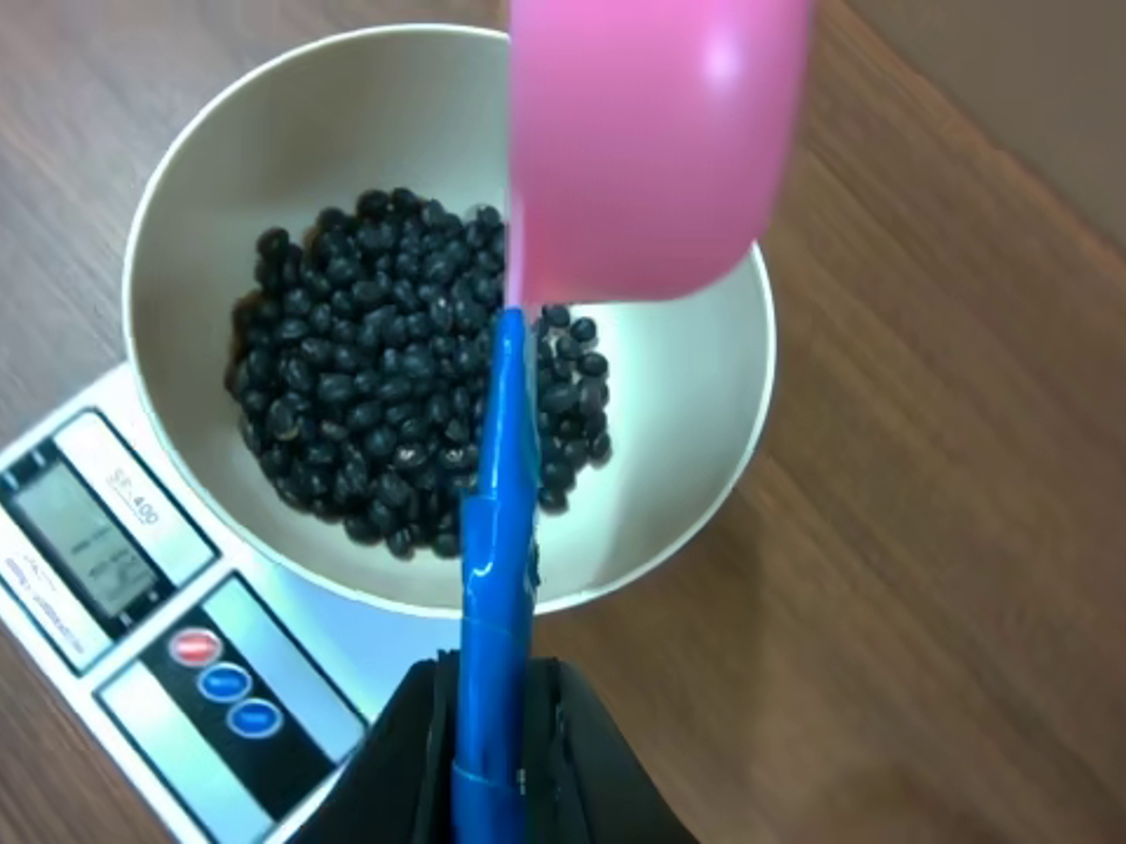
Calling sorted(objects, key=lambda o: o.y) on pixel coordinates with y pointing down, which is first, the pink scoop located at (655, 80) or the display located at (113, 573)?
The pink scoop

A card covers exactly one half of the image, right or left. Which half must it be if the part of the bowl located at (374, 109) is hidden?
Left

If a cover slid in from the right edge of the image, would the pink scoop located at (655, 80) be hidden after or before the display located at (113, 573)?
Before

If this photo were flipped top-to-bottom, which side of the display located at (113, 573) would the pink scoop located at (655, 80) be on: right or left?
Right

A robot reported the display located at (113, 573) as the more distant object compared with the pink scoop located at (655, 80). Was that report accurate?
Yes

